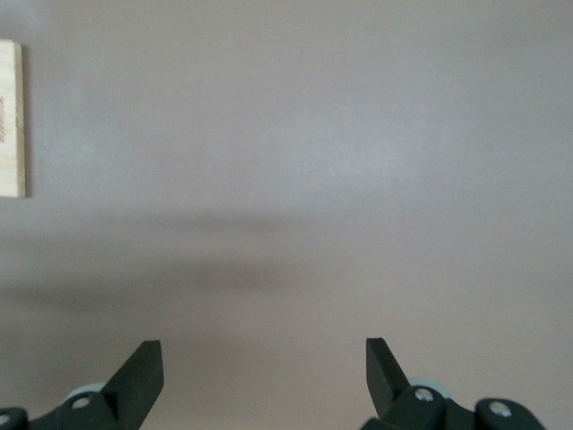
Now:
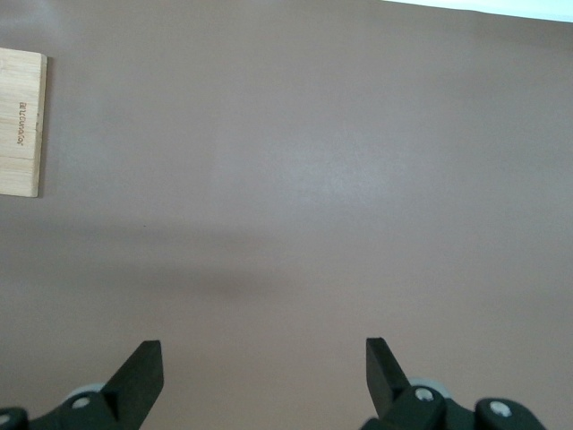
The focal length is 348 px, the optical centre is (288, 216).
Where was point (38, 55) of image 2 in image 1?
[11, 44]
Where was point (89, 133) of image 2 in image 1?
[72, 126]
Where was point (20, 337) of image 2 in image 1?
[20, 342]
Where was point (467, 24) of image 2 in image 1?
out of view
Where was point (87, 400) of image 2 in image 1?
on the gripper
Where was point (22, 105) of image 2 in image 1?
[0, 100]
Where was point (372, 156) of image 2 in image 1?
[383, 130]
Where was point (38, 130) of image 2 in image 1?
[18, 125]
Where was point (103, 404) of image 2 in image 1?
on the gripper
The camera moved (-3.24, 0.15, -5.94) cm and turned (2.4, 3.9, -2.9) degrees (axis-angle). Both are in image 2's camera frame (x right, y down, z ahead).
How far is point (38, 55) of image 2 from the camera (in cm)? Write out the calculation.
In image 1: (11, 44)
Lens distortion: small
Corrected for the turn = (11, 44) rotated by (-2.4, -3.9, 2.9) degrees = (-14, 38)
Parallax in x = -14 - 38 = -52 px
Pixels from centre = -14 - 288 = -302 px
Depth = (focal length × move right - pixels from centre × move ahead) / parallax = (348 × (-3.24) - (-302) × (-5.94)) / (-52) = (-1127.52 - 1793.88) / (-52) = -2921.4 / (-52) = 56.2 cm
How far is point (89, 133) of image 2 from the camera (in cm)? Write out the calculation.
In image 1: (72, 126)
Lens distortion: small
Corrected for the turn = (72, 126) rotated by (-2.4, -3.9, 2.9) degrees = (45, 126)
Parallax in x = 45 - 89 = -44 px
Pixels from centre = 45 - 288 = -243 px
Depth = (focal length × move right - pixels from centre × move ahead) / parallax = (348 × (-3.24) - (-243) × (-5.94)) / (-44) = (-1127.52 - 1443.42) / (-44) = -2570.94 / (-44) = 58.4 cm
